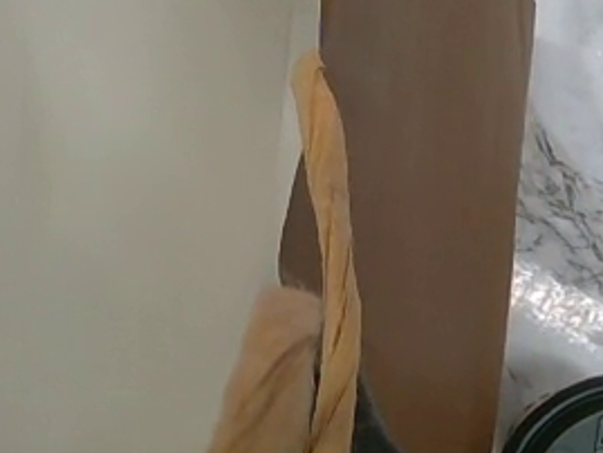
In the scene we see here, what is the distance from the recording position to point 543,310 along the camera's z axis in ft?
1.294

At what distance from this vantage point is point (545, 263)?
0.397 meters

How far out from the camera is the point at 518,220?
40.1cm

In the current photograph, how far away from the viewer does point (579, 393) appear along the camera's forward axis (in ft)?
0.931

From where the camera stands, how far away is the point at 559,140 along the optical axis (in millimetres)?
400

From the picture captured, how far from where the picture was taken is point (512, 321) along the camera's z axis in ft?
1.295
